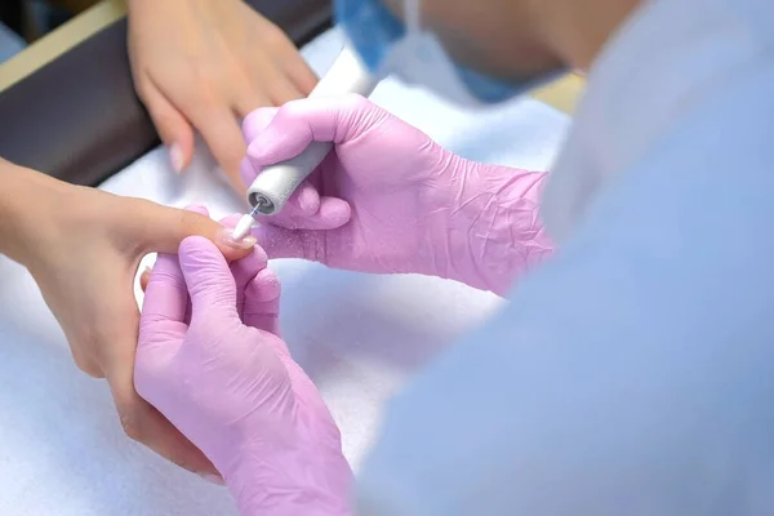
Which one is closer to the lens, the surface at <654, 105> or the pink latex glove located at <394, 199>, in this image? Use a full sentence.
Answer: Looking at the surface at <654, 105> and the pink latex glove located at <394, 199>, what sits nearer the lens is the surface at <654, 105>.
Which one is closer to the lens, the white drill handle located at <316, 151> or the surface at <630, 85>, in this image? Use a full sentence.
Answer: Looking at the white drill handle located at <316, 151> and the surface at <630, 85>, what sits nearer the lens is the surface at <630, 85>.
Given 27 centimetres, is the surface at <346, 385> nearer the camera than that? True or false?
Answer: false
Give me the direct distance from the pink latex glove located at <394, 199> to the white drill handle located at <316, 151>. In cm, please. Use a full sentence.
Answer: Measured in 3D, the distance from the pink latex glove located at <394, 199> to the white drill handle located at <316, 151> is 4.8 centimetres.
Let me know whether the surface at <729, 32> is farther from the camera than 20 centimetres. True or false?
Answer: true
